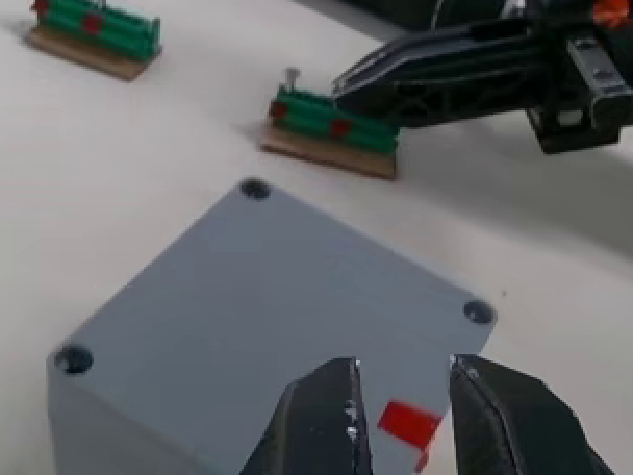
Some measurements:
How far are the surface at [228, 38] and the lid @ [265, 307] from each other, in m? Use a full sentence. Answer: The straight-line distance between the surface at [228, 38] and the lid @ [265, 307] is 0.197 metres.
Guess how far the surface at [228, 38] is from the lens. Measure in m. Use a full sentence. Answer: Measured from the camera, the surface at [228, 38] is 0.346 metres away.
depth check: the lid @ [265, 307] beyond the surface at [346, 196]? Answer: no
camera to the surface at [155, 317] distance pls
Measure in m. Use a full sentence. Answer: In camera coordinates, the surface at [155, 317] has a depth of 0.167 metres.
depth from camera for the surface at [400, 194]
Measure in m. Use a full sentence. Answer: The surface at [400, 194] lies at roughly 0.300 metres from the camera.
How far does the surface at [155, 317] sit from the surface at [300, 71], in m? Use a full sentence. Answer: A straight line from the surface at [300, 71] to the surface at [155, 317] would be 0.194 metres long.
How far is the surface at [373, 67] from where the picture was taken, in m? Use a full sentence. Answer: Measured from the camera, the surface at [373, 67] is 0.286 metres away.
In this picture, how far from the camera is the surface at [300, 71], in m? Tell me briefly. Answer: The surface at [300, 71] is at a depth of 0.341 metres.
